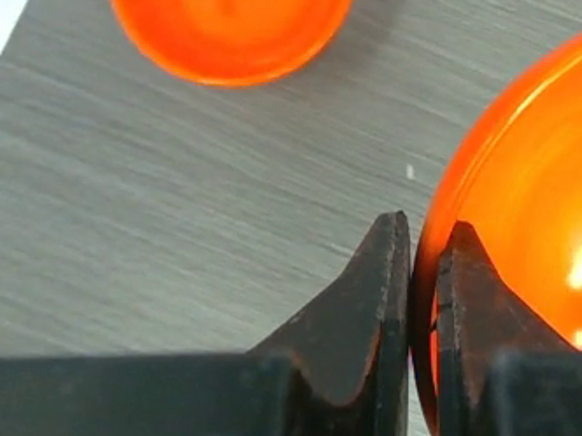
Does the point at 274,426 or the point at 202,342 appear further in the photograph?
the point at 202,342

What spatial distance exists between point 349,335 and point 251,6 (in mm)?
312

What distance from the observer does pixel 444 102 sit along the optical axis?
1.253ft

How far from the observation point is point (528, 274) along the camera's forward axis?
0.16 meters

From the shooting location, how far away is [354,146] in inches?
15.33

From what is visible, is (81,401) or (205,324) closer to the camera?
(81,401)

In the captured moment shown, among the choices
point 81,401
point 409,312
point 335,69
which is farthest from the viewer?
point 335,69

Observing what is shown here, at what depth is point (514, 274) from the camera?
0.510ft

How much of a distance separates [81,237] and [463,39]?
8.67 inches

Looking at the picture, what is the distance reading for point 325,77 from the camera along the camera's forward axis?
392 millimetres

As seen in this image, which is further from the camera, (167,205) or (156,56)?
(167,205)

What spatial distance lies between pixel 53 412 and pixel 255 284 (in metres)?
0.36

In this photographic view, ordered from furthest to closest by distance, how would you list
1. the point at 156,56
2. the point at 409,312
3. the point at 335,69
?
the point at 335,69
the point at 156,56
the point at 409,312

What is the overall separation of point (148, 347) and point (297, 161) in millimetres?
119

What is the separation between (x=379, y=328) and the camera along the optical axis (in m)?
0.09

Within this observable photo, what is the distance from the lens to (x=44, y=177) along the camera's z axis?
41.5 cm

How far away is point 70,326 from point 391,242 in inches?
12.57

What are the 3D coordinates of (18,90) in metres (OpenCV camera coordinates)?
(-0.138, -0.067, 0.418)

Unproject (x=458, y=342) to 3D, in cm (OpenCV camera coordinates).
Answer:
(1.8, 1.3, 8.2)

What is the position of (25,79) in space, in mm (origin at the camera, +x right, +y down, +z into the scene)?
(-135, -73, 417)

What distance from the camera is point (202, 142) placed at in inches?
15.84

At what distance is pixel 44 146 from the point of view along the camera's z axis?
415 mm

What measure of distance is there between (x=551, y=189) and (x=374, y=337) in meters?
0.08
